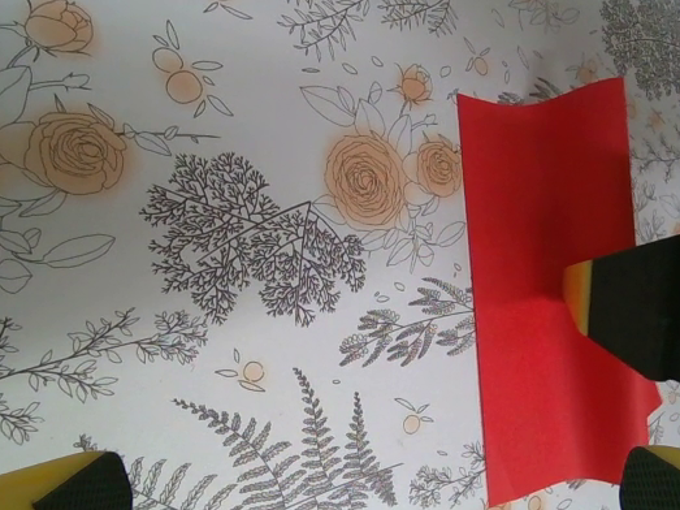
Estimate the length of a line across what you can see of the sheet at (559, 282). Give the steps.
Physical size ≈ 19.9 cm
Edge pixels: (544, 102), (576, 479)
Size in the image = √((576 − 544)² + (479 − 102)²) = 378 px
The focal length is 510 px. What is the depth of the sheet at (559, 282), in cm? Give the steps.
Distance from the camera = focal length × physical size / size in the image = 510 × 19.9 / 378 = 26.8 cm
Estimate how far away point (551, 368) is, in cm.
26.3
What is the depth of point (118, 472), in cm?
9.1
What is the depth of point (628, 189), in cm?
24.4
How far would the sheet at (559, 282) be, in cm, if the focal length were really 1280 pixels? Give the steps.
Distance from the camera = focal length × physical size / size in the image = 1280 × 19.9 / 378 = 67.4 cm
